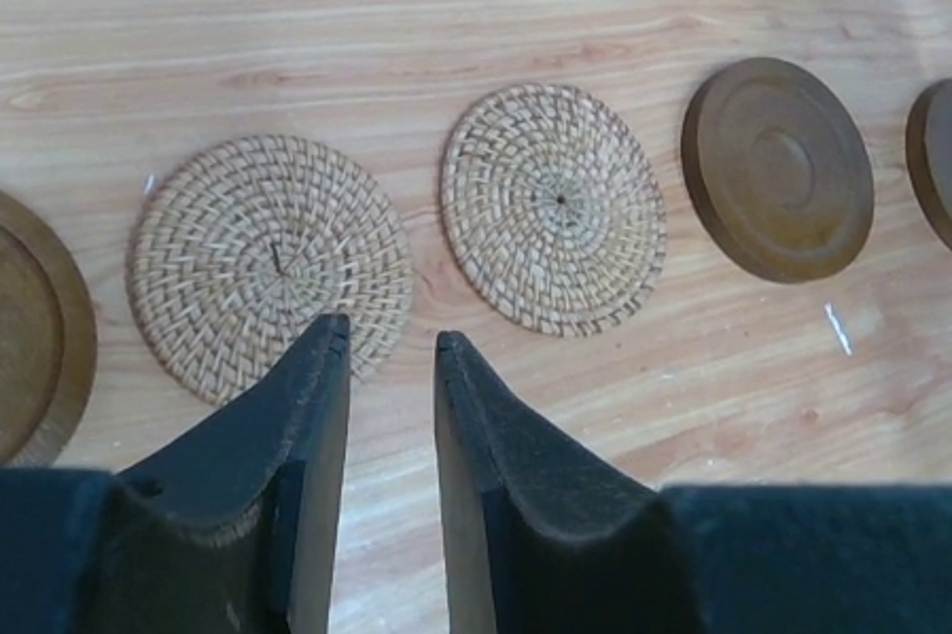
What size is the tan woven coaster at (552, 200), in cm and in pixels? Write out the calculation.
Real size: about 10.5 cm
Opposite edges: (553, 85), (553, 333)
Size in pixels = 333 - 85 = 248 px
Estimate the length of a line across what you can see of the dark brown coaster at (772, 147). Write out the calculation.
Real size: about 10.7 cm
Opposite edges: (726, 68), (829, 275)
Size in pixels = sqrt((829 - 726)^2 + (275 - 68)^2) = 231 px
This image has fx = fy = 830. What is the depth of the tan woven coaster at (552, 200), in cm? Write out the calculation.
Depth = focal length * real size / size in pixels = 830 * 10.5 / 248 = 35.1 cm
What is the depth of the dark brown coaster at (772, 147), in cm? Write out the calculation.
Depth = focal length * real size / size in pixels = 830 * 10.7 / 231 = 38.4 cm
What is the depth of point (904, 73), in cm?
45.4
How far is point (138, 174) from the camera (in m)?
0.281
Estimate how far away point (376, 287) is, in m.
0.298
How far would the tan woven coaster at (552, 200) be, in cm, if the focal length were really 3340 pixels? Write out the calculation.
Depth = focal length * real size / size in pixels = 3340 * 10.5 / 248 = 141.4 cm
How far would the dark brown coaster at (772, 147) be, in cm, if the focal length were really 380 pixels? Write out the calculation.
Depth = focal length * real size / size in pixels = 380 * 10.7 / 231 = 17.6 cm
